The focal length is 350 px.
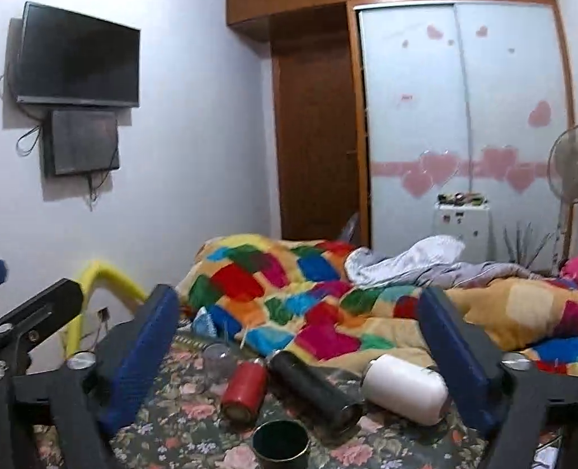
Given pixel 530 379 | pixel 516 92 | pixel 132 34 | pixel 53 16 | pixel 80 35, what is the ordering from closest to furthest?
1. pixel 530 379
2. pixel 53 16
3. pixel 80 35
4. pixel 132 34
5. pixel 516 92

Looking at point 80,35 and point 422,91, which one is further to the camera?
point 422,91

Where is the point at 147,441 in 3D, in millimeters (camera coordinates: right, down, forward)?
(-231, 348, 464)

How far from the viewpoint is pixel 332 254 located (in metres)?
1.382

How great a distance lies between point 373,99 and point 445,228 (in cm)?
101.2

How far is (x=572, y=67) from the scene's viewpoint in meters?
1.536

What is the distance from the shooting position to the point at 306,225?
3.303 meters

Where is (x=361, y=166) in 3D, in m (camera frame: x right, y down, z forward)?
(0.504, -0.465, 2.333)

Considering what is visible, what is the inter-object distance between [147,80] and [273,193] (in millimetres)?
1807

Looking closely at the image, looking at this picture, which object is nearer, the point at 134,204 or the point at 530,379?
the point at 530,379

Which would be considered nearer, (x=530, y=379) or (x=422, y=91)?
(x=530, y=379)

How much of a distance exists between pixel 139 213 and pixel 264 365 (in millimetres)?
1463

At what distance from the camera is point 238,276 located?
1.126 m

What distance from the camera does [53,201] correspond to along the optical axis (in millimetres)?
1257

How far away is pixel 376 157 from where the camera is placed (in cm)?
231.5

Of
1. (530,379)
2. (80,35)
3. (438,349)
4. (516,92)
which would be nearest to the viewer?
(530,379)

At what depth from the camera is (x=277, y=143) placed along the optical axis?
126.37 inches

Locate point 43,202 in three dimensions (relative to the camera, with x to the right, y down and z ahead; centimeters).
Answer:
(-105.3, -11.1, 121.2)

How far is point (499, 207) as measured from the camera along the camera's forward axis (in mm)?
2034

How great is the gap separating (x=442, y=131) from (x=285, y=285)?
1609mm

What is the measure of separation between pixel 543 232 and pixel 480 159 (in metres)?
0.702

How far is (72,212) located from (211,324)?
936mm

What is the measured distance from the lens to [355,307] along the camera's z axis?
1.047m
